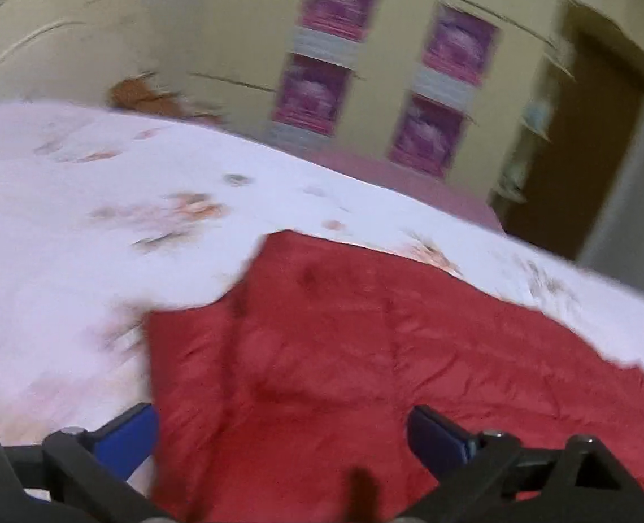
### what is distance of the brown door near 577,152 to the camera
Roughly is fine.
About 9 feet

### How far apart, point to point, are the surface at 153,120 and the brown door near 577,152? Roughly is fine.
About 10 feet

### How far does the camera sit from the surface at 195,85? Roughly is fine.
About 8 feet

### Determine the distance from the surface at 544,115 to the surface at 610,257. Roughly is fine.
About 4 feet

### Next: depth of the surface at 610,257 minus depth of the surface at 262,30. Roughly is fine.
About 2 feet

